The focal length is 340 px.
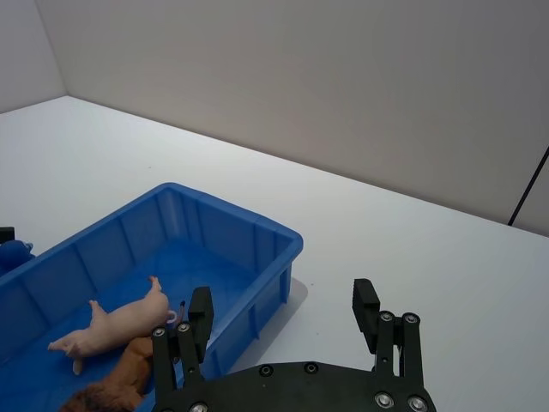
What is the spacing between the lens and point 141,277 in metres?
0.35

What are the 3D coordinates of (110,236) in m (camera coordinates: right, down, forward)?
(-0.156, 0.029, 0.322)

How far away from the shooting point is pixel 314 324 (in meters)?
0.31

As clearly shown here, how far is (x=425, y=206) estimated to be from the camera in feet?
1.49

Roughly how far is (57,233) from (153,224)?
0.475 ft

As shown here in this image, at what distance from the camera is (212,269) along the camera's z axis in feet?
1.18

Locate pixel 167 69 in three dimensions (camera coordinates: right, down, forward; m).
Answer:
(-0.192, -0.250, 0.611)

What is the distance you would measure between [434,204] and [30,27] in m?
0.87

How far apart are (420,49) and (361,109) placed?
101mm

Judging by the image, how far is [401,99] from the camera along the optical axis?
0.43m

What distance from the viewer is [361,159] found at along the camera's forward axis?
19.65 inches

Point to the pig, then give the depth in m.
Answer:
(121, 322), 0.273 m

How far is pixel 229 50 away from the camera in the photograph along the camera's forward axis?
524 millimetres

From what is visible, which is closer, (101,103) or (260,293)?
(260,293)

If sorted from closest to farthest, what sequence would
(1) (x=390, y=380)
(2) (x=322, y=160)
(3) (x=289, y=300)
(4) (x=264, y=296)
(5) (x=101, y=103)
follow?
1. (1) (x=390, y=380)
2. (4) (x=264, y=296)
3. (3) (x=289, y=300)
4. (2) (x=322, y=160)
5. (5) (x=101, y=103)

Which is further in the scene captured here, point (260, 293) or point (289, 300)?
point (289, 300)

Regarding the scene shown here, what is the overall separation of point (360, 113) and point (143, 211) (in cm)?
31.0

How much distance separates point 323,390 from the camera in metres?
0.11
